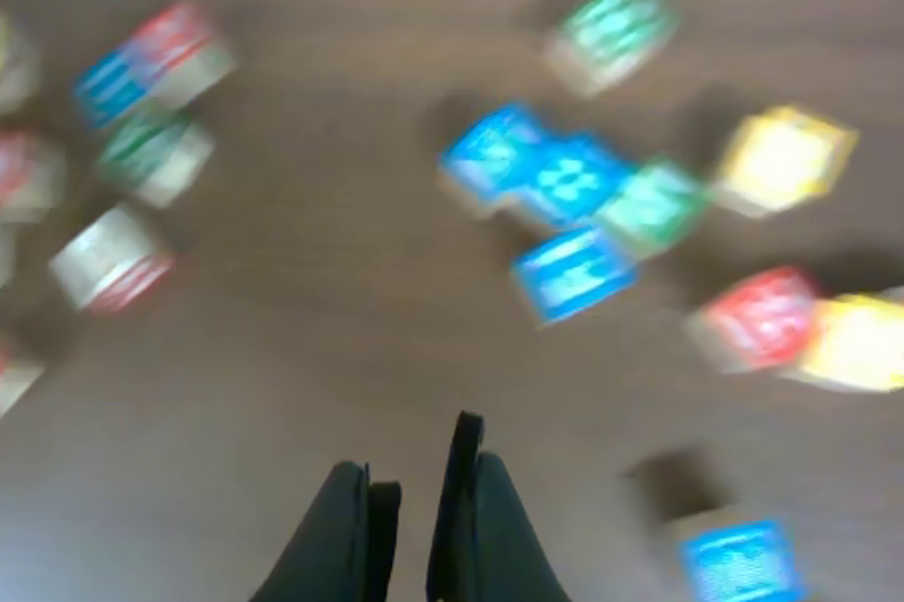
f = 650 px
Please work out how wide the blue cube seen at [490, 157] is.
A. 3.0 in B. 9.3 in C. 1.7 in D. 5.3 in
C. 1.7 in
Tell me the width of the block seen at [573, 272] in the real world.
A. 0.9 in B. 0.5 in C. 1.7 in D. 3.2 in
C. 1.7 in
